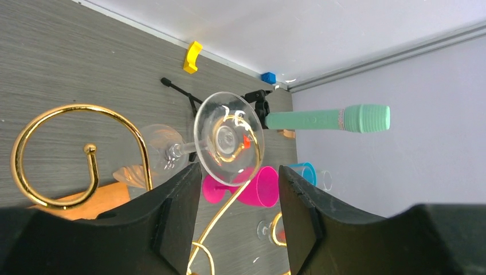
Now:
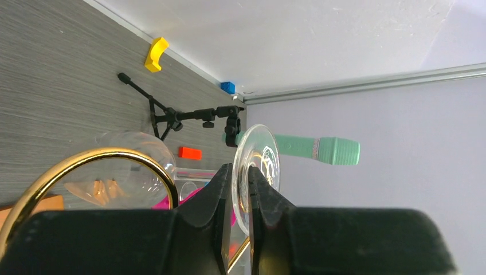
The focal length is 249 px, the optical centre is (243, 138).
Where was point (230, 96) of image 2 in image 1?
[271, 86]
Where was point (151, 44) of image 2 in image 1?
[187, 49]
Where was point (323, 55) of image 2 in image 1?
[357, 25]
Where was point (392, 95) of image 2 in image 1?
[456, 54]
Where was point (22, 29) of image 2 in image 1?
[86, 55]
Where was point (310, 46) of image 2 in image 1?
[340, 18]
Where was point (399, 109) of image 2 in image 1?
[467, 67]
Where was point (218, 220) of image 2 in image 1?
on the gripper
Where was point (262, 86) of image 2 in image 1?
[302, 70]
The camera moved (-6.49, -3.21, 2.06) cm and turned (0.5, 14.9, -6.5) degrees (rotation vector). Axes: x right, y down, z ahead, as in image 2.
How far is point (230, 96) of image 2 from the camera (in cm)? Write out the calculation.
In image 1: (271, 86)
Lens distortion: small
Corrected for the turn = (271, 86) rotated by (-0.5, -14.9, 6.5) degrees = (212, 88)
Shift in x = 212 - 230 = -18 px
Pixels from centre = 212 - 243 = -31 px
Depth = (focal length * move right - pixels from centre * move ahead) / shift = (249 * (-6.49) - (-31) * 2.06) / (-18) = (-1616.01 - (-63.86)) / (-18) = -1552.15 / (-18) = 86.2 cm
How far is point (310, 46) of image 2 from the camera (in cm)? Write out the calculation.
In image 1: (340, 18)
Lens distortion: small
Corrected for the turn = (340, 18) rotated by (-0.5, -14.9, 6.5) degrees = (282, 36)
Shift in x = 282 - 310 = -28 px
Pixels from centre = 282 - 243 = 39 px
Depth = (focal length * move right - pixels from centre * move ahead) / shift = (249 * (-6.49) - 39 * 2.06) / (-28) = (-1616.01 - 80.34) / (-28) = -1696.35 / (-28) = 60.6 cm
